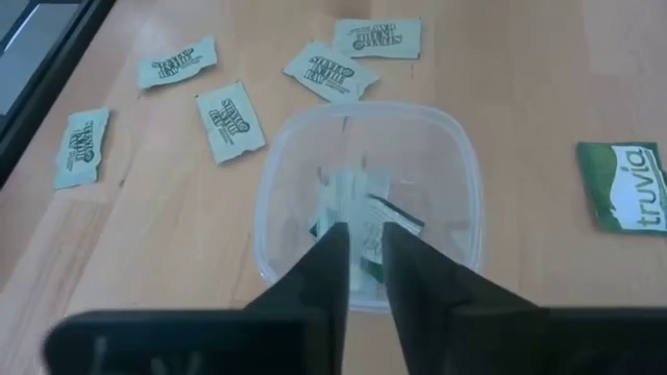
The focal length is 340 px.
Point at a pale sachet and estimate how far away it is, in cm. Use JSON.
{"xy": [172, 68], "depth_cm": 24.9}
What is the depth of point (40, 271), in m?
0.196
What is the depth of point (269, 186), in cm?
13.9
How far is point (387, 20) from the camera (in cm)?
24.3
